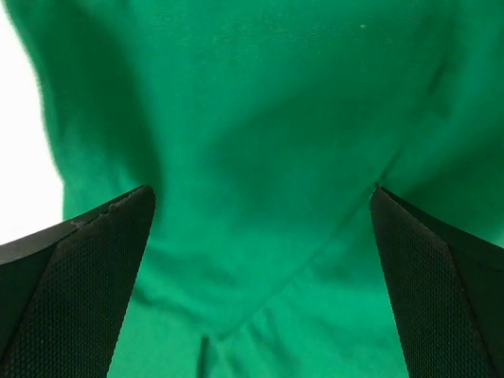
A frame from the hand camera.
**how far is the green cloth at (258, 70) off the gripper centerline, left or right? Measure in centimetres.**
left: 0.1

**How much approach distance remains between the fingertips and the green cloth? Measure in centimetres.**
3.1

